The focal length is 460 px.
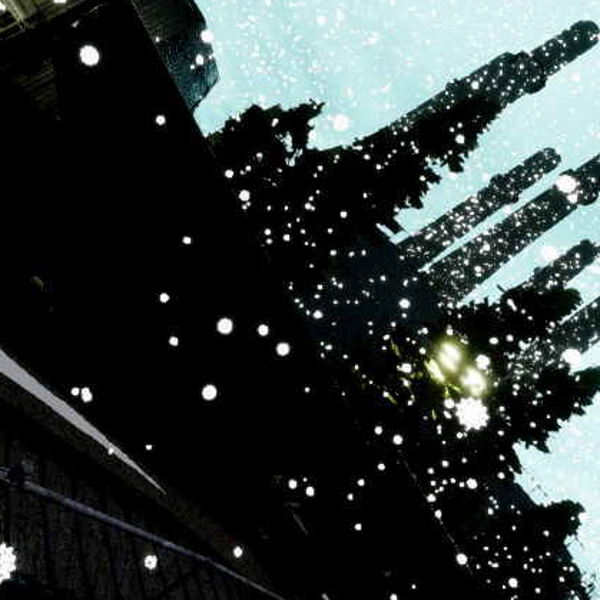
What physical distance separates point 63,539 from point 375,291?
22.4 m

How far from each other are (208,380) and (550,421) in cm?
2086

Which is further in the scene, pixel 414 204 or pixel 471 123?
pixel 414 204

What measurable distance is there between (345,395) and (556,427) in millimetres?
11471

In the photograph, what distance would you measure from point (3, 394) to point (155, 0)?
499 inches

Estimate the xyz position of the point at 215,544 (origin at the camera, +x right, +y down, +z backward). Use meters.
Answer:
(-2.03, 5.64, -11.35)

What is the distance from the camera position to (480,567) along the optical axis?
29.9 metres

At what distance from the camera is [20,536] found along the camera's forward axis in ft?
16.2

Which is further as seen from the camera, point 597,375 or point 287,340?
point 597,375

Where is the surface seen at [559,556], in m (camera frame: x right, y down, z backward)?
(17.90, 17.56, -36.31)

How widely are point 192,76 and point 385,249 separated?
14365 mm

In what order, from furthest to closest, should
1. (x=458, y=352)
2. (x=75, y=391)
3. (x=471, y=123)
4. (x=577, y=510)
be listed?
1. (x=577, y=510)
2. (x=471, y=123)
3. (x=458, y=352)
4. (x=75, y=391)

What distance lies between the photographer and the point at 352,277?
2684cm

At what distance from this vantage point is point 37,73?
12.5 meters

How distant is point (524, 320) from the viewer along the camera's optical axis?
68.6ft

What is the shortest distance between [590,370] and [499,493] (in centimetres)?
1525

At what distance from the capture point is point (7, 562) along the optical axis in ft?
8.34

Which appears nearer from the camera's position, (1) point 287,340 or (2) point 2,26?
(1) point 287,340

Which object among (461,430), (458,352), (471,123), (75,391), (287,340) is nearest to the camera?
(75,391)

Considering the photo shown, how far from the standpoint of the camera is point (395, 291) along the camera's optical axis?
26.7 metres

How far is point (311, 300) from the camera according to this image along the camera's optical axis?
26.5 m

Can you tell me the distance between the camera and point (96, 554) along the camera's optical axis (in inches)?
246

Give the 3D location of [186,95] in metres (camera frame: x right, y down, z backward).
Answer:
(-6.48, -11.77, -24.56)
